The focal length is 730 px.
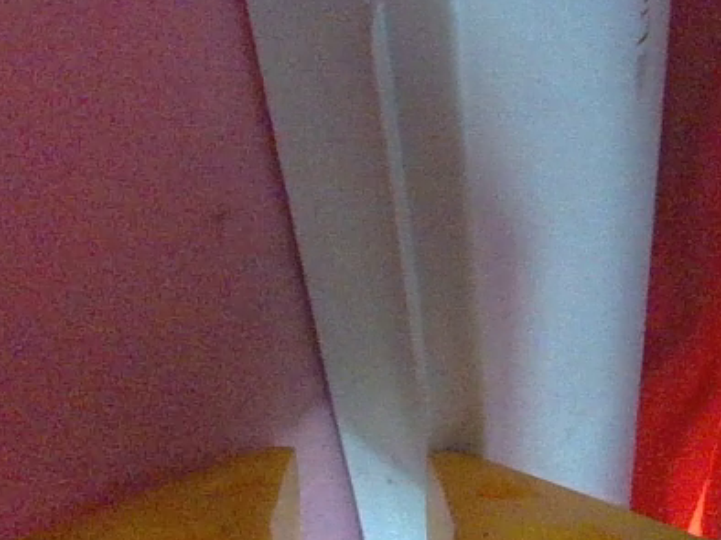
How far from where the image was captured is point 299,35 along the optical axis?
0.070 meters

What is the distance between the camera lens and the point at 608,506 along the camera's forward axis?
3.01 inches

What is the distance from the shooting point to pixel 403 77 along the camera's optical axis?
0.219 feet

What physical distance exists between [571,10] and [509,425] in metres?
0.049

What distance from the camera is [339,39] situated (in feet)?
0.224

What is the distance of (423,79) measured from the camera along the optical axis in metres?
0.066

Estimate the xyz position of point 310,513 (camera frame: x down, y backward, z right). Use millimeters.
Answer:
(35, -106, -7)

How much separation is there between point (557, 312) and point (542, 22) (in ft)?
0.119

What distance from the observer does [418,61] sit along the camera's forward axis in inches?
2.56

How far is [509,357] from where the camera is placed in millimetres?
86

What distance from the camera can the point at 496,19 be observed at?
65 mm

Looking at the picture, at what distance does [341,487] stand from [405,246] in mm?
46

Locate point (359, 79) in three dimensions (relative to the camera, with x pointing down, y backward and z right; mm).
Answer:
(-19, -70, 0)

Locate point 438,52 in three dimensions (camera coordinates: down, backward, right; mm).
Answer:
(-19, -63, 7)

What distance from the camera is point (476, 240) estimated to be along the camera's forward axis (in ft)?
0.244

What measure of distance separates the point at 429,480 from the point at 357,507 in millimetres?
25

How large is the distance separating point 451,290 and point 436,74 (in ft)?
0.079
